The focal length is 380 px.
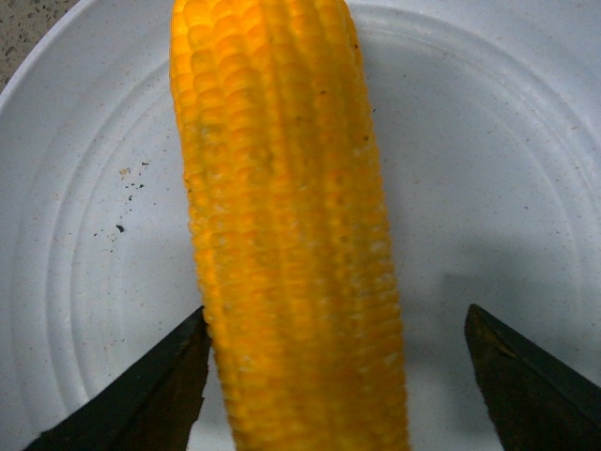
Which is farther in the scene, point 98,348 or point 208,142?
point 98,348

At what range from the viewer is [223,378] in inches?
3.27

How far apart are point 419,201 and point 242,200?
6.4 cm

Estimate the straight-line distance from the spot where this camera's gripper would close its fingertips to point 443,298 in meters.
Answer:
0.039

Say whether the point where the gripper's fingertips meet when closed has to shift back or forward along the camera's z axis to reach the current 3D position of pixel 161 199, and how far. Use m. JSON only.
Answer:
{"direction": "forward", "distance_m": 0.022}

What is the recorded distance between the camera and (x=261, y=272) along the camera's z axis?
7.5cm

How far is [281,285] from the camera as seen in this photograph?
0.075 m

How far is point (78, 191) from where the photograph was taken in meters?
0.120

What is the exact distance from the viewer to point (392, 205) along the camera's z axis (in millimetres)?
117

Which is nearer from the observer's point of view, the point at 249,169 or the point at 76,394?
the point at 249,169

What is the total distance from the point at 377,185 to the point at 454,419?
0.256ft

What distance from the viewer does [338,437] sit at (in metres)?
0.076

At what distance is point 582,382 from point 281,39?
3.54 inches

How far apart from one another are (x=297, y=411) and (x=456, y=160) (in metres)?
0.087

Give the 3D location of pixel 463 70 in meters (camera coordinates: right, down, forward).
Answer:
(0.050, -0.049, 0.114)

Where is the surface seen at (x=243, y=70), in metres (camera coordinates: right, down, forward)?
(-0.012, -0.033, 0.076)

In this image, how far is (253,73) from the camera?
0.076 m

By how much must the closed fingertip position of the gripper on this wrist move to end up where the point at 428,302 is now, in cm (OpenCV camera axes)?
(3.2, 0.0, 1.5)

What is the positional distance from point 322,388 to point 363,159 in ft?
0.160

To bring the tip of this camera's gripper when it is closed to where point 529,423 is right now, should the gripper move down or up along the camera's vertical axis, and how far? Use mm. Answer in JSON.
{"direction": "down", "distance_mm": 18}

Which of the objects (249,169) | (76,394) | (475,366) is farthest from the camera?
(76,394)

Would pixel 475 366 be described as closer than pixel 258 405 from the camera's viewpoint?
No

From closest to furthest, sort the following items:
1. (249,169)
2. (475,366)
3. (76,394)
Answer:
1. (249,169)
2. (475,366)
3. (76,394)

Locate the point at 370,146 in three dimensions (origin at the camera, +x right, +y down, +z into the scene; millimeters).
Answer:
(16, -19, 85)

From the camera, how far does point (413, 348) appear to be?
115 millimetres

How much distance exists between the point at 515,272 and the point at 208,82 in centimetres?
10.2

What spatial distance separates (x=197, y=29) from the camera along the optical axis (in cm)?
8.0
